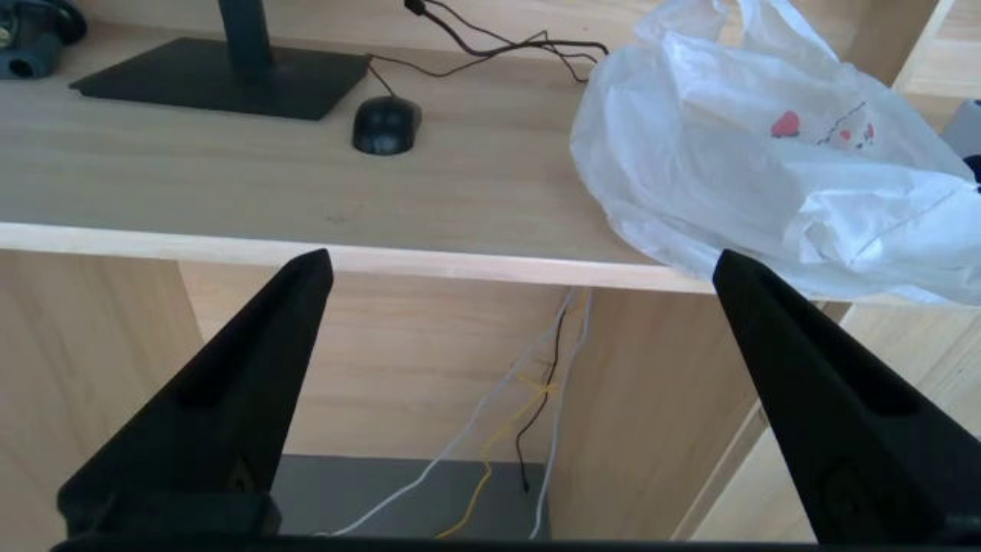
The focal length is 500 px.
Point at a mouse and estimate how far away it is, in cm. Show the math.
Pixel: (385, 124)
Endpoints: (354, 122), (418, 128)
Size in pixels = √((418 - 354)² + (128 - 122)²) = 64 px
Real size ≈ 5.1 cm
Depth = focal length · real size / size in pixels = 500 · 5.1 / 64 = 39.8 cm
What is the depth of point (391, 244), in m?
0.279
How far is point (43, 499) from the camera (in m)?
0.634
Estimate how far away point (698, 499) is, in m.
0.483
